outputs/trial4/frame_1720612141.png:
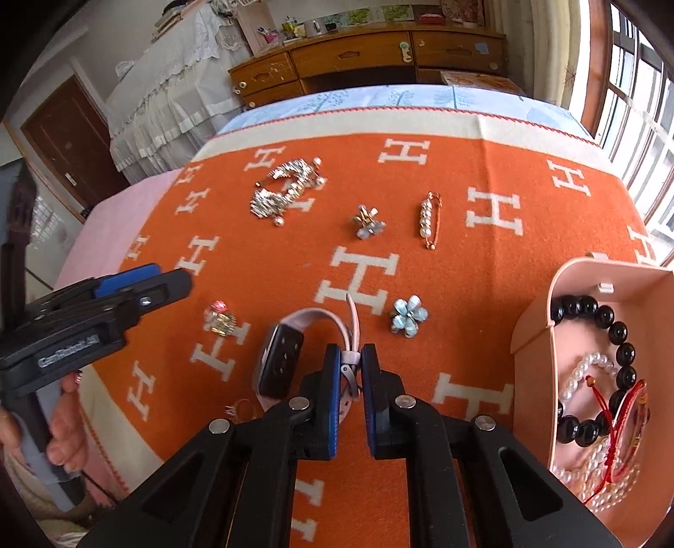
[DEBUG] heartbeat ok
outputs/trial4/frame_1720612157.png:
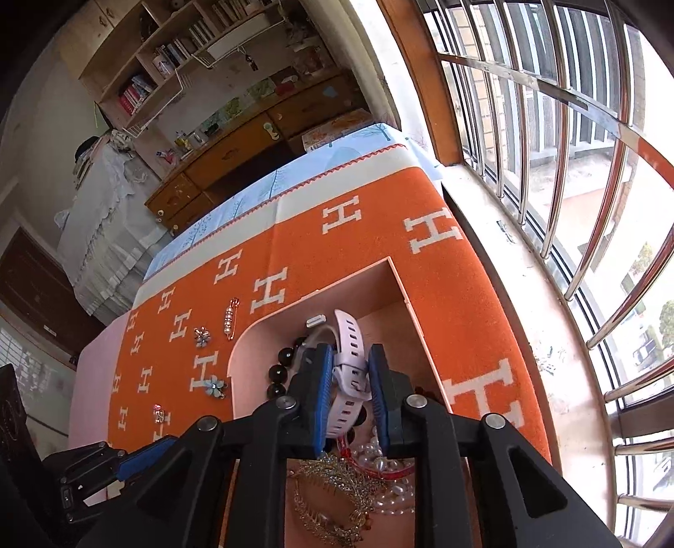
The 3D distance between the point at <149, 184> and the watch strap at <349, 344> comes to 168.8 centimetres.
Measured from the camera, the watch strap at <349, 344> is 11.9 centimetres away.
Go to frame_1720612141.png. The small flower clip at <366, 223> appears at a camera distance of 17.5 centimetres.
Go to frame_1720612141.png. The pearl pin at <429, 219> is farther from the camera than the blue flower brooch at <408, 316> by 3.5 centimetres.
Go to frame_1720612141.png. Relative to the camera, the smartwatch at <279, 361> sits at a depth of 13.3 centimetres.
